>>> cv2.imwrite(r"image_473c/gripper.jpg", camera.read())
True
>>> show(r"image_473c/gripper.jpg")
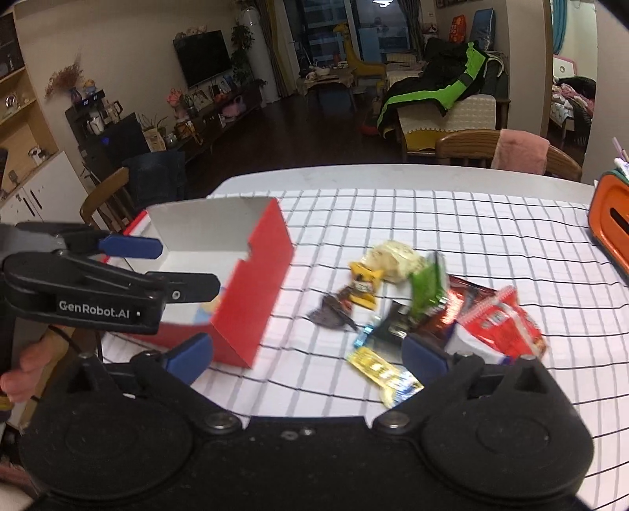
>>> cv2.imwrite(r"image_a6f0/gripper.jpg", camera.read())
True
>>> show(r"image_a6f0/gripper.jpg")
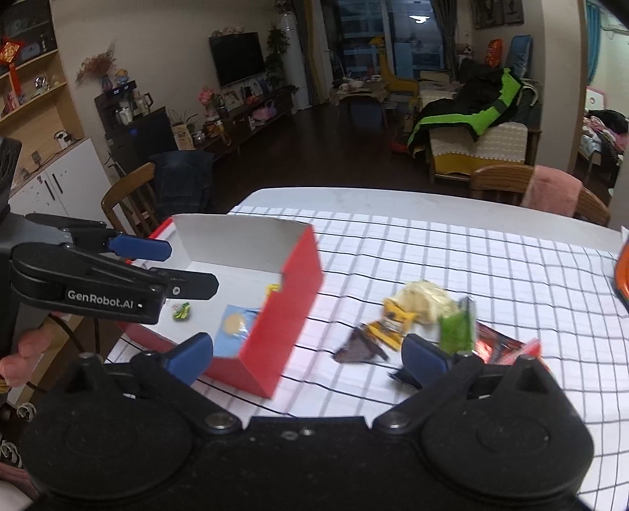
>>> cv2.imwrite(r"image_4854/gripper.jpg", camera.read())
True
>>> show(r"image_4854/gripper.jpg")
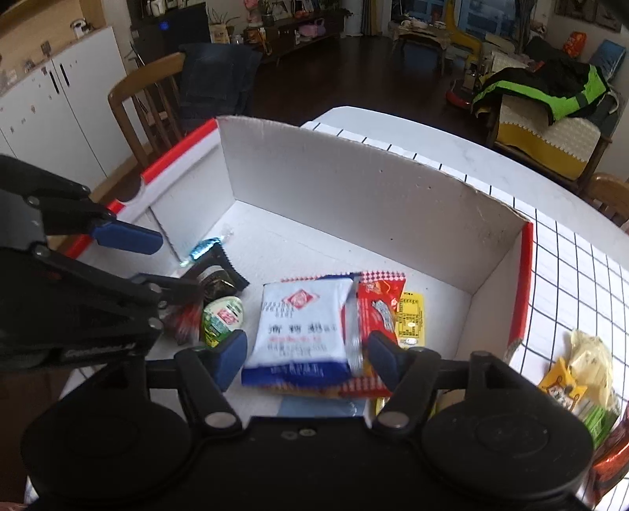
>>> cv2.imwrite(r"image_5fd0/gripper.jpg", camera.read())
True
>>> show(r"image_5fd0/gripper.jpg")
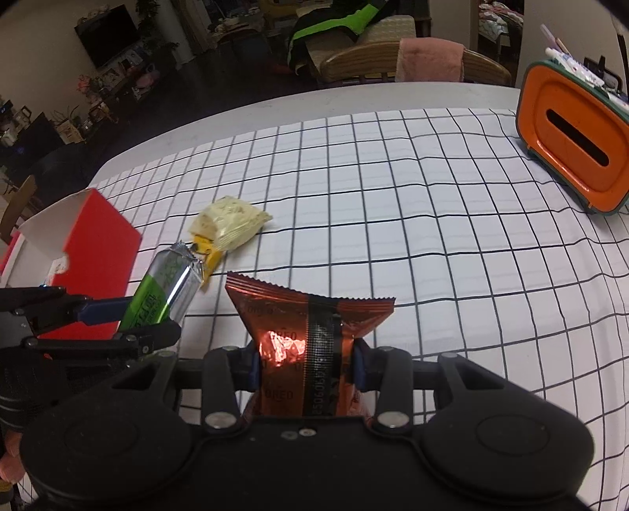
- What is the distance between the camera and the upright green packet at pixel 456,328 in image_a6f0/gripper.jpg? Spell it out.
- Twelve inches
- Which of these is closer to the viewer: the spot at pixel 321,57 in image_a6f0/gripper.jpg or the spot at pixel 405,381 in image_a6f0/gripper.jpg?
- The spot at pixel 405,381 in image_a6f0/gripper.jpg
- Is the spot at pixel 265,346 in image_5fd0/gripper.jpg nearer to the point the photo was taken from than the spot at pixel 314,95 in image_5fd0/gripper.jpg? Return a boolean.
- True
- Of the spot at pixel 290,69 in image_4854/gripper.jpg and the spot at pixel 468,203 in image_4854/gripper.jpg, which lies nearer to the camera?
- The spot at pixel 468,203 in image_4854/gripper.jpg
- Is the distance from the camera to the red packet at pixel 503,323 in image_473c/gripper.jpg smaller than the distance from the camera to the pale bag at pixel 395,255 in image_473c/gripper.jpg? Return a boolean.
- True
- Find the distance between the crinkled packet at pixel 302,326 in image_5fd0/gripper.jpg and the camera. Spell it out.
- Five inches
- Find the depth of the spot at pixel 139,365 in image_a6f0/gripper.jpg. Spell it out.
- Three inches
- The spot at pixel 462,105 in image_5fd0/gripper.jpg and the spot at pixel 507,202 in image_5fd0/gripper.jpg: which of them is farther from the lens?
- The spot at pixel 462,105 in image_5fd0/gripper.jpg
